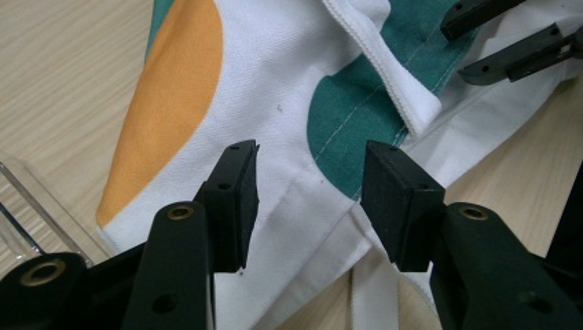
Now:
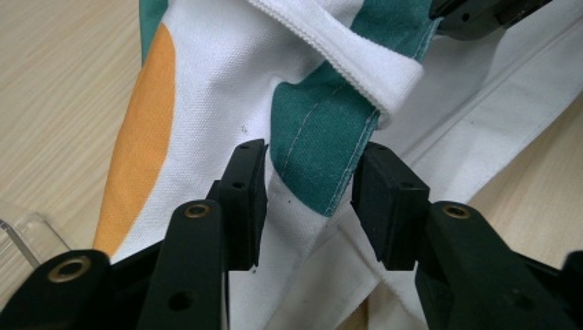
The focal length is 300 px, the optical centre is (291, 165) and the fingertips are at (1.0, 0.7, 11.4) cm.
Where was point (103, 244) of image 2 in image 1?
[118, 187]
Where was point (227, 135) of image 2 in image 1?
[264, 109]
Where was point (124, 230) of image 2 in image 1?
[146, 178]
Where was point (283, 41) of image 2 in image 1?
[327, 35]
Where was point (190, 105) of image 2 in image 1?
[238, 75]
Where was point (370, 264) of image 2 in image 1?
[365, 233]
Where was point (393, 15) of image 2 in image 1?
[410, 26]
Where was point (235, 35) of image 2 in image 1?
[287, 20]
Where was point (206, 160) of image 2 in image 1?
[243, 127]
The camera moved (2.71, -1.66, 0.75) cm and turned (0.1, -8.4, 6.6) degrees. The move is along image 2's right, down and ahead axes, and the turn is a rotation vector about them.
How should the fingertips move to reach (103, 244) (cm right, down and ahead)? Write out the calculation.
In image 1: (118, 187)
Lens distortion: small
With the camera's turn undone = (118, 187) rotated by (-0.1, 8.4, -6.6) degrees = (176, 202)
Disparity in x = 176 − 103 = 73 px
Pixels from centre = 176 − 291 = -115 px
Depth = (focal length × move right − pixels from centre × move ahead) / disparity = (300 × 2.71 − (-115) × 0.75) / 73 = (813 − (-86.25)) / 73 = 899.25 / 73 = 12.3 cm
Right of the camera = (x − centre x) × depth / focal length = (103 − 291) × 12.3 / 300 = -7.7 cm
Down from the camera = (y − centre y) × depth / focal length = (244 − 165) × 12.3 / 300 = 3.2 cm
Offset = (right, down, depth) − fingertips = (-7.7, 3.2, 12.3) − (1.0, 0.7, 11.4) = (-8.7, 2.5, 0.9) cm
Would the fingertips close on that exact spot? no
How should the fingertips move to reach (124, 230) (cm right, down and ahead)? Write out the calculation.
In image 1: (146, 178)
Lens distortion: small
With the camera's turn undone = (146, 178) rotated by (-0.1, 8.4, -6.6) degrees = (199, 191)
Disparity in x = 199 − 124 = 75 px
Pixels from centre = 199 − 291 = -92 px
Depth = (focal length × move right − pixels from centre × move ahead) / disparity = (300 × 2.71 − (-92) × 0.75) / 75 = (813 − (-69)) / 75 = 882 / 75 = 11.8 cm
Right of the camera = (x − centre x) × depth / focal length = (124 − 291) × 11.8 / 300 = -6.6 cm
Down from the camera = (y − centre y) × depth / focal length = (230 − 165) × 11.8 / 300 = 2.6 cm
Offset = (right, down, depth) − fingertips = (-6.6, 2.6, 11.8) − (1.0, 0.7, 11.4) = (-7.6, 1.9, 0.4) cm
Would the fingertips close on that exact spot? no
